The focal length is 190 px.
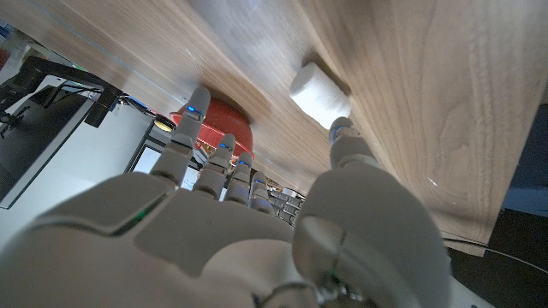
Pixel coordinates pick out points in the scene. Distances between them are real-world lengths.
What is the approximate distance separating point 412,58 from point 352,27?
44mm

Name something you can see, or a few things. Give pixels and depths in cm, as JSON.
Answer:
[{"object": "bowl", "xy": [224, 121], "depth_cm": 29.0}, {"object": "bandage", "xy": [314, 88], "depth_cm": 15.6}]

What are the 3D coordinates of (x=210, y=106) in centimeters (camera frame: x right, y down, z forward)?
(-9.4, -7.6, 29.7)

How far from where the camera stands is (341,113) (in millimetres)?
174

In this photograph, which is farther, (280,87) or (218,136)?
(218,136)

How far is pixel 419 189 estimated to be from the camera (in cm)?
31.7

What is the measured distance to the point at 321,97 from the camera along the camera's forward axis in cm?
16.1

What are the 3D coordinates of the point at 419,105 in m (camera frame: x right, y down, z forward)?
(0.125, -0.041, 0.159)

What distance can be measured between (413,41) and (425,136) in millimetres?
111

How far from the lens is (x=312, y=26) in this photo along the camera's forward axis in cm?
13.4

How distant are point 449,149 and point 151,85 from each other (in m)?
0.490

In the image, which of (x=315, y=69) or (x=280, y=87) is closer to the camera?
(x=315, y=69)

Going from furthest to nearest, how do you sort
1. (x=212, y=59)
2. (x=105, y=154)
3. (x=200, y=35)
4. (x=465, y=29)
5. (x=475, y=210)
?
(x=105, y=154), (x=475, y=210), (x=212, y=59), (x=200, y=35), (x=465, y=29)

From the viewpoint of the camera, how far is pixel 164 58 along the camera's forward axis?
10.45 inches

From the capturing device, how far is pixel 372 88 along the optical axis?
0.532 feet

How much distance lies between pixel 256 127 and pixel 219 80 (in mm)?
121

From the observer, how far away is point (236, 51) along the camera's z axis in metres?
0.191

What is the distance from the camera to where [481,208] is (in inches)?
11.23
